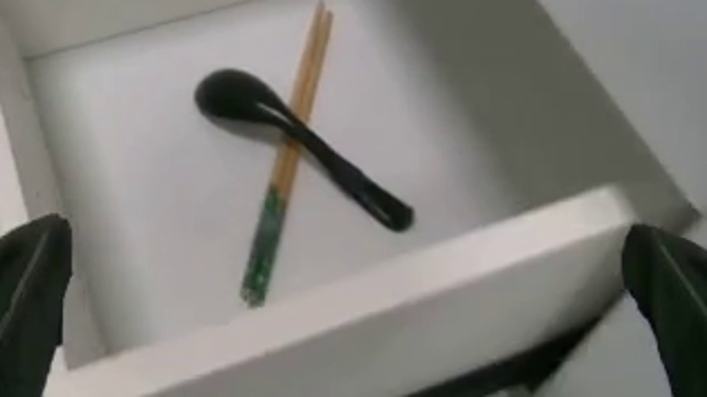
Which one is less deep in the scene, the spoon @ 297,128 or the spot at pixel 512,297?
spot at pixel 512,297

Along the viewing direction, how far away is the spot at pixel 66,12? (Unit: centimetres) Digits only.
48.2

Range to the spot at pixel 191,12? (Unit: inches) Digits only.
20.7

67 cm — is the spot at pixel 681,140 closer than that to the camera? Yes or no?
Yes

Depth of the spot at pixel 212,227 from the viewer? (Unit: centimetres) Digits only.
44.5

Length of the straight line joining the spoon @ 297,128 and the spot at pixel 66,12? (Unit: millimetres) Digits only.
173

